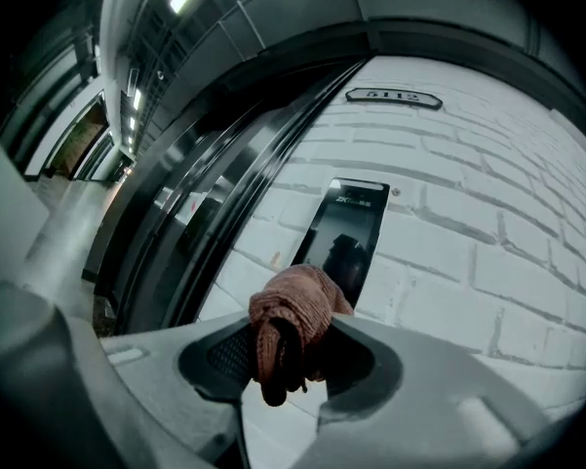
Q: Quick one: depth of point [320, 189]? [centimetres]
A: 21.5 centimetres
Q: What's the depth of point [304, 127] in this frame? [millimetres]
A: 294 millimetres
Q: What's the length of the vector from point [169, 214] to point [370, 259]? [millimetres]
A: 1117 millimetres
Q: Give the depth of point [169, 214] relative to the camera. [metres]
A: 0.797 metres
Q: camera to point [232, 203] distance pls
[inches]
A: 8.8 inches
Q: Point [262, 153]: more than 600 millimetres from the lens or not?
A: No
